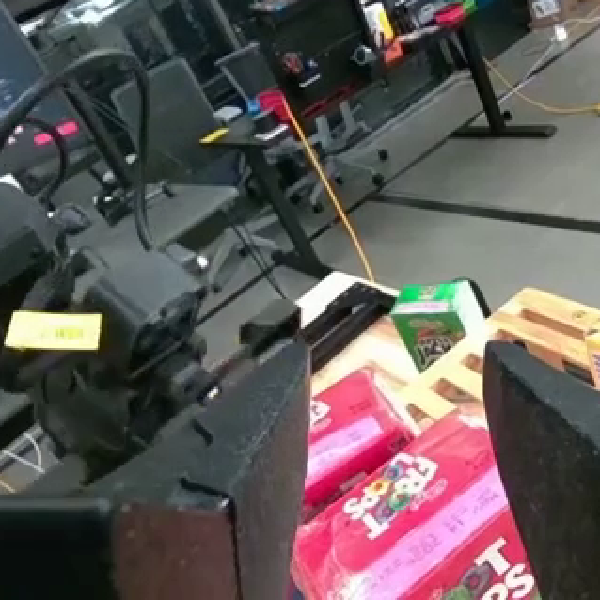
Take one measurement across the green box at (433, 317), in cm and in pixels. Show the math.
True span ≈ 8.4 cm
Opposite edges: (399, 336), (475, 294)
Span in the image = √((475 − 399)² + (336 − 294)²) = 87 px
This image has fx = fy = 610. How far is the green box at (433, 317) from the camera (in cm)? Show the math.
Distance from the camera = focal length × true span ÷ span in the image = 610 × 8.4 ÷ 87 = 58.9 cm
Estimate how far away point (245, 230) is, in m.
3.630
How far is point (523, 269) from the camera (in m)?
2.277
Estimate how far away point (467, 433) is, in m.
0.185
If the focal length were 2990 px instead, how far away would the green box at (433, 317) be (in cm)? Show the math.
Distance from the camera = focal length × true span ÷ span in the image = 2990 × 8.4 ÷ 87 = 288.7 cm
